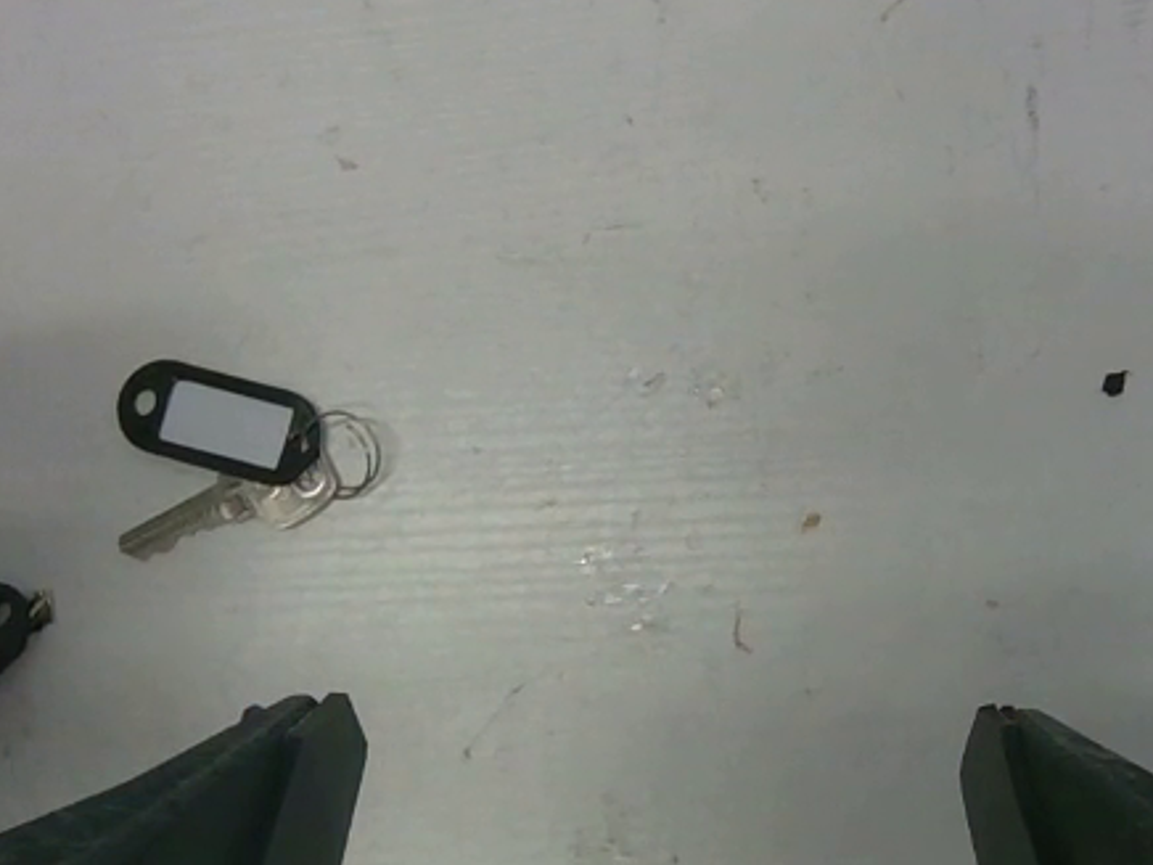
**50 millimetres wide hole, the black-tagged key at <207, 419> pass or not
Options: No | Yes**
Yes

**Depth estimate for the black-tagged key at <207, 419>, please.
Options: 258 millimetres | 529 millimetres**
258 millimetres

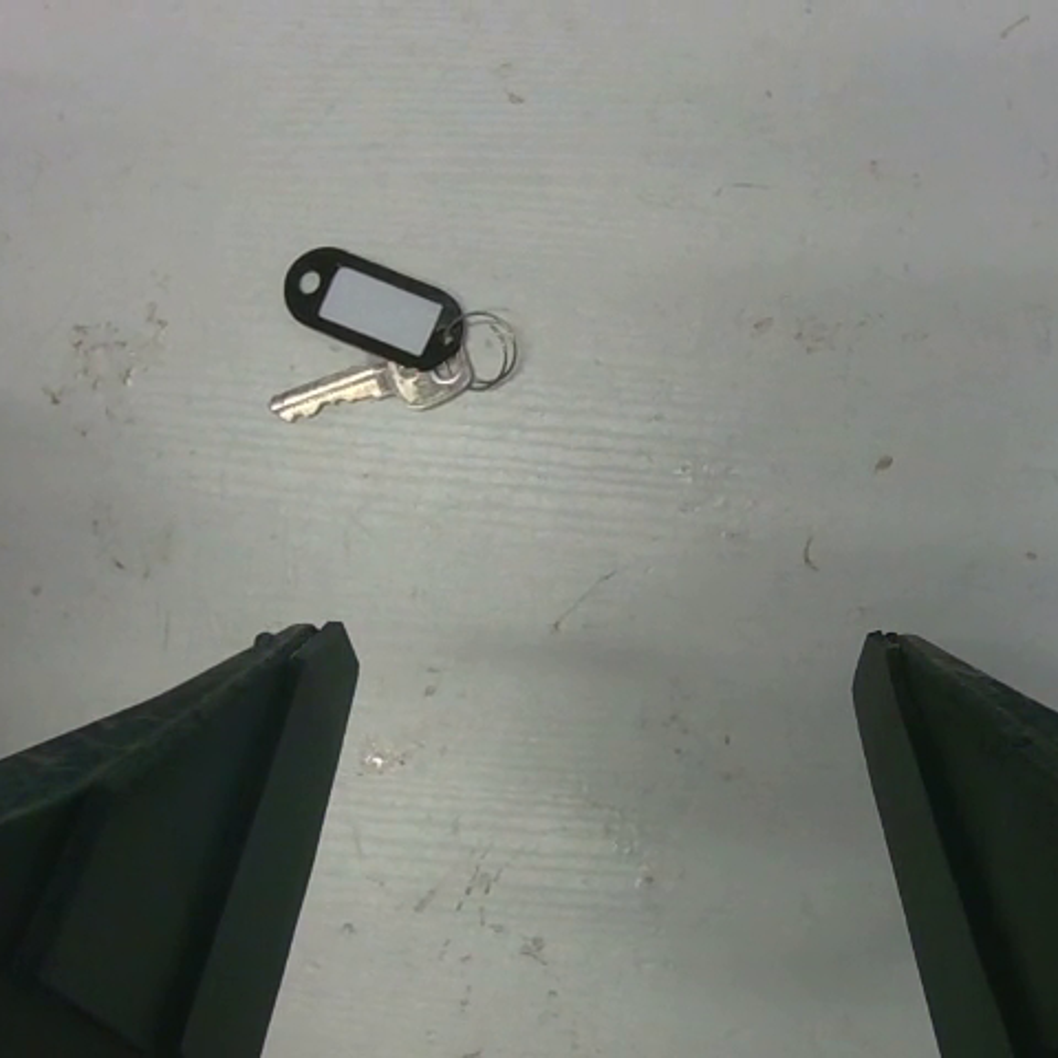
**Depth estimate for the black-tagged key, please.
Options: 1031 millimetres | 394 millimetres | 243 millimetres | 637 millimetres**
243 millimetres

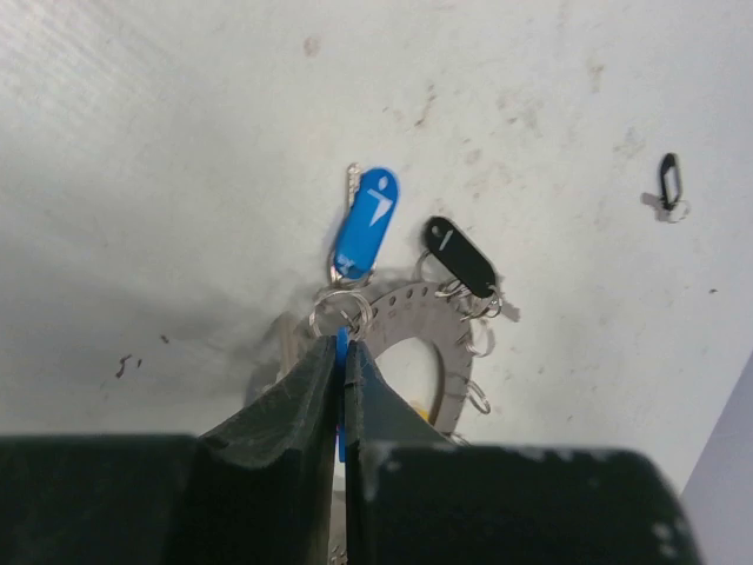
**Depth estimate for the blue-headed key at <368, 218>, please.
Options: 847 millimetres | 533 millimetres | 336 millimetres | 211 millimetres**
211 millimetres

